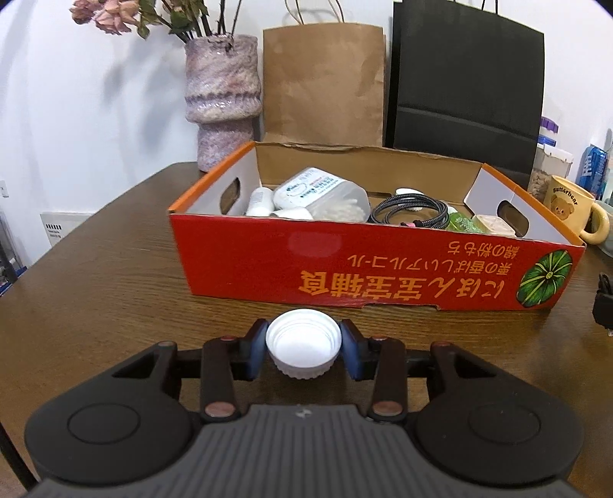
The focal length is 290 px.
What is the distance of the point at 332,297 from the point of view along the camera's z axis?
0.20 meters

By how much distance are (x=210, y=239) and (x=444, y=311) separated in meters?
0.18

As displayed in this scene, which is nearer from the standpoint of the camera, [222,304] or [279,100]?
[222,304]

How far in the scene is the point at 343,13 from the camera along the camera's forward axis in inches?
14.60

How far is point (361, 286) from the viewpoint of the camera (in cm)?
18.8

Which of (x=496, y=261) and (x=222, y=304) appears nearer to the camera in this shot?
(x=496, y=261)

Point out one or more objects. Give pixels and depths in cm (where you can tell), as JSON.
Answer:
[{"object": "black bag", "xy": [464, 84], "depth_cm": 31.8}, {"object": "red cardboard box", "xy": [345, 264], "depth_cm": 17.7}, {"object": "white bottle cap", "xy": [304, 341]}, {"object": "brown paper bag", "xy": [322, 80], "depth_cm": 39.7}, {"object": "coiled cable", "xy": [410, 208]}, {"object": "cotton-swab container", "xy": [326, 193], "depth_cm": 25.2}]

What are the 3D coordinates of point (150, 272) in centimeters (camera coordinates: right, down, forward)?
(-14.0, 1.5, 23.4)

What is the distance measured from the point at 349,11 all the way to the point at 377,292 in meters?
0.49

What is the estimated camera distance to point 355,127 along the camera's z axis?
0.42 meters

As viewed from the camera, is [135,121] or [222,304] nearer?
[222,304]

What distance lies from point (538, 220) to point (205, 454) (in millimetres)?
318

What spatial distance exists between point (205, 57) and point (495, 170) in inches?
17.58

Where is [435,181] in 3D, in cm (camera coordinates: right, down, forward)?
(18.1, -10.4, 36.0)

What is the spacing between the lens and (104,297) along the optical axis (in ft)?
0.67

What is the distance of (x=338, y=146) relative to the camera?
0.35 metres

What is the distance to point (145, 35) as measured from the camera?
0.966ft

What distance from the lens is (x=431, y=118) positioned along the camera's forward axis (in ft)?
1.18
